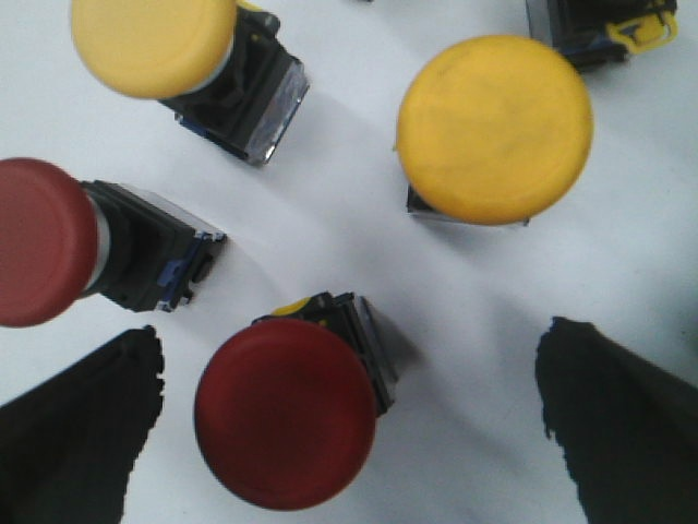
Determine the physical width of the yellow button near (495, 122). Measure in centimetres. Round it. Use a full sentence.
Side to side, the width of the yellow button near (495, 122) is about 4 centimetres.
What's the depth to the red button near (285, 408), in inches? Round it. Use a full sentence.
Looking through the camera, the red button near (285, 408) is about 4 inches away.
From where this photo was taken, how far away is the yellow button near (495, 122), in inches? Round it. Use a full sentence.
The camera is separated from the yellow button near (495, 122) by 4 inches.
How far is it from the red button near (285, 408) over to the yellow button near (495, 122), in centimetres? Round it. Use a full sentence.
The distance of the red button near (285, 408) from the yellow button near (495, 122) is about 7 centimetres.
